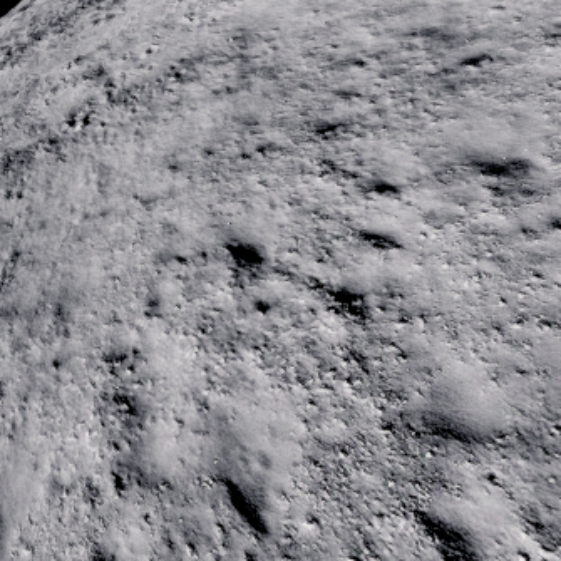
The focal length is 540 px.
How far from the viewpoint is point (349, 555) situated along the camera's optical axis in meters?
5.81

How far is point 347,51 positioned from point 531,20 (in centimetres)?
367

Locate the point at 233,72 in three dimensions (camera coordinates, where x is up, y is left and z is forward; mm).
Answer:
(5509, 1301, 13912)

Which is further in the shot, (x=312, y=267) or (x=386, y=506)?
(x=312, y=267)

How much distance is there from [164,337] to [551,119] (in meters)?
6.78

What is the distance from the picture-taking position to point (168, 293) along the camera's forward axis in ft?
31.0

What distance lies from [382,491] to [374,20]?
33.7 feet

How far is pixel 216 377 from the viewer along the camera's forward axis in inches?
310

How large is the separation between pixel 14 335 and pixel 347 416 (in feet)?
24.5

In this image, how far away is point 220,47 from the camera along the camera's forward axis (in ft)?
50.4

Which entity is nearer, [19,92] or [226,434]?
[226,434]

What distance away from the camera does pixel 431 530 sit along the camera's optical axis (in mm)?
5676

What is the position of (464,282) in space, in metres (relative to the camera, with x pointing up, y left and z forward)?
(-0.01, -2.32, 7.23)

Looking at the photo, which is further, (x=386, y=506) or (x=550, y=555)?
(x=386, y=506)

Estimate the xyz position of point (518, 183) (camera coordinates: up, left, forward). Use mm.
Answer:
(1371, -3249, 7841)

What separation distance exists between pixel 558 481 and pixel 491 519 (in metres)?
0.73

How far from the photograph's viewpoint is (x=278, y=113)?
458 inches

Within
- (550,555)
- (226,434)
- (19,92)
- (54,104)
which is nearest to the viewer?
(550,555)

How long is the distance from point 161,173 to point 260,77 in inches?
136

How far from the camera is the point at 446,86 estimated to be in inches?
384

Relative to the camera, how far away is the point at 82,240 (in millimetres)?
11932

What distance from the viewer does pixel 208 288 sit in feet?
29.9

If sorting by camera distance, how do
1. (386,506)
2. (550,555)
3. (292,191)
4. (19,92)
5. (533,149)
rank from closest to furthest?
(550,555) → (386,506) → (533,149) → (292,191) → (19,92)
